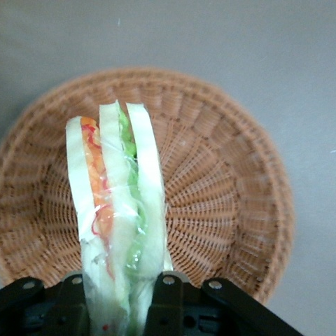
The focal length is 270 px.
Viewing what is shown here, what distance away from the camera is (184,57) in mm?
286

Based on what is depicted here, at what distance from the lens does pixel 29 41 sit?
279 mm

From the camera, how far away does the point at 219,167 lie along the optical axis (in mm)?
289

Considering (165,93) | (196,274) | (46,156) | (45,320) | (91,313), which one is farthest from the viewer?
(196,274)

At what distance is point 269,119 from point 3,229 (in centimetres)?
29.7

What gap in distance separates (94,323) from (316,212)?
0.289m

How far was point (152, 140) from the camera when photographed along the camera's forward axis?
143mm

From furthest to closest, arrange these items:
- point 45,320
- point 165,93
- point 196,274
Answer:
point 196,274 → point 165,93 → point 45,320

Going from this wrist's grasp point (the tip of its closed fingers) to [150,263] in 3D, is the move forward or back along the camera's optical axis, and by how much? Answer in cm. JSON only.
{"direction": "back", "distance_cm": 4.7}

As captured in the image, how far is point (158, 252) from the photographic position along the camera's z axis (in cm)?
11.9

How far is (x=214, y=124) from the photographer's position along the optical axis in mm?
263

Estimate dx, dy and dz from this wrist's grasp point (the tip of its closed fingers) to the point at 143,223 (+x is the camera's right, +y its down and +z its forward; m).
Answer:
(0.011, -0.030, -0.040)

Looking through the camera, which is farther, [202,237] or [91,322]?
[202,237]

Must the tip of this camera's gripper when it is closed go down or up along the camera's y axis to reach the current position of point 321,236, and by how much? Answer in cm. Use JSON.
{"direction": "down", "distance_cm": 2.3}

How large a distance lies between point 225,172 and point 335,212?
0.452ft

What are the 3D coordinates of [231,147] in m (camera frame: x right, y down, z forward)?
(0.062, -0.019, 0.269)

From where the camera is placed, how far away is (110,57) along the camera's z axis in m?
0.284

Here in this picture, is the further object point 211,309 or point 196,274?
point 196,274

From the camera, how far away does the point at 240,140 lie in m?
0.255

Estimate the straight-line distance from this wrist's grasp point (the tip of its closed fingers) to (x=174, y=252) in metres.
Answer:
0.147

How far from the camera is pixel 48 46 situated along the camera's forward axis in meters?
0.281

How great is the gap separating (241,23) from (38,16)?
0.692 feet

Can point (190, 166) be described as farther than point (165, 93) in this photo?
Yes

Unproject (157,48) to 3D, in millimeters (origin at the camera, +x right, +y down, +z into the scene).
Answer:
(-12, -125, 284)

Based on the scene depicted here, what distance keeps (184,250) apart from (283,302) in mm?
142

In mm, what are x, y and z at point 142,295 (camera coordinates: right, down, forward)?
(-10, 52, 108)

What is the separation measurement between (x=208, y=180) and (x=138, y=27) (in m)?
0.175
